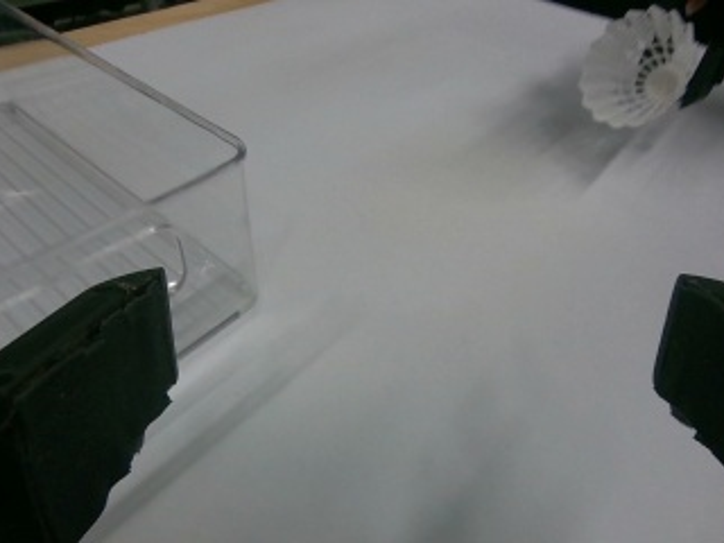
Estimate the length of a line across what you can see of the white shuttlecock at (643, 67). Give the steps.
Physical size ≈ 6.3 cm
Opposite edges: (594, 45), (684, 87)
Size in the image = √((684 − 594)² + (87 − 45)²) = 99 px
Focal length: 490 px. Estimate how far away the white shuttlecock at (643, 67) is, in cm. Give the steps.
Depth = focal length × physical size / size in the image = 490 × 6.3 / 99 = 31.2 cm
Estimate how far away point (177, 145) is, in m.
0.200
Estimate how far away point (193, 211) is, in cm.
16.0
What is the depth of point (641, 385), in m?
0.207
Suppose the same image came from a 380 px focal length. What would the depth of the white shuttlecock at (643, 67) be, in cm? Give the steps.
Depth = focal length × physical size / size in the image = 380 × 6.3 / 99 = 24.2 cm
